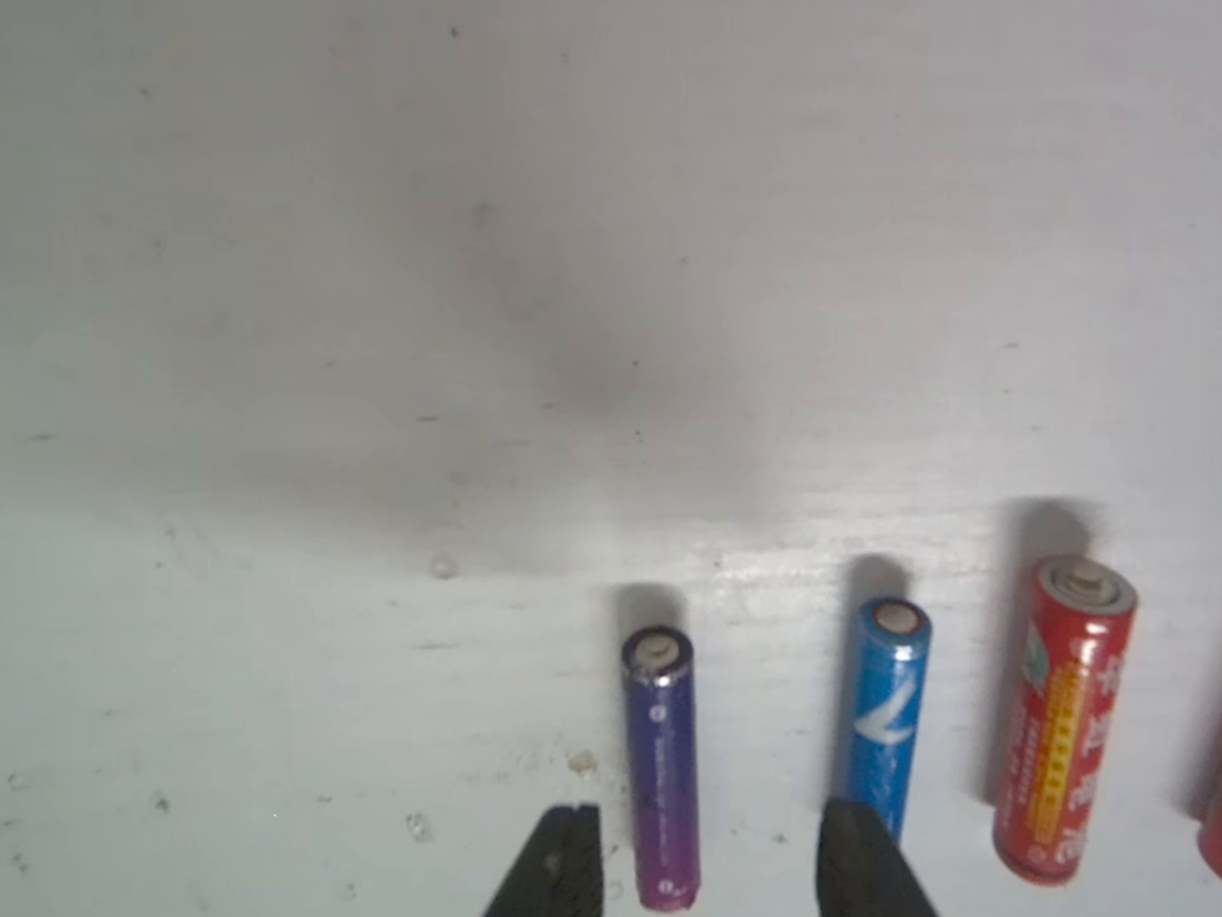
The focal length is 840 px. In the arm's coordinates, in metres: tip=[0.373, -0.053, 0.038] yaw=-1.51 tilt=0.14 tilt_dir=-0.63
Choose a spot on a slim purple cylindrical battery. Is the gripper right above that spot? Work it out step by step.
Slim purple cylindrical battery: at (659, 773)
Going straight down, the gripper lands at: (706, 693)
Gap right in the image ≈ -0.007 m
Gap up in the image ≈ -0.010 m
Image right, in the arm's axes = (cos(yaw), sin(yaw)) = (cos(-1.51), sin(-1.51)) = (0.061, -0.998)
Image up, in the arm's axes = (-sin(yaw), cos(yaw)) = (0.998, 0.061)
Move = gap right · image right + gap up · image up = -0.007 · (0.061, -0.998) + (-0.010) · (0.998, 0.061) = (-0.010, 0.006) m
Target = tip + move = (0.373, -0.053) + (-0.010, 0.006) = (0.363, -0.047) m
Length of the move = √((-0.010)² + 0.006²) = 0.012 m
Lined up (within 0.02 m)? 0.012 < 0.02, so yes
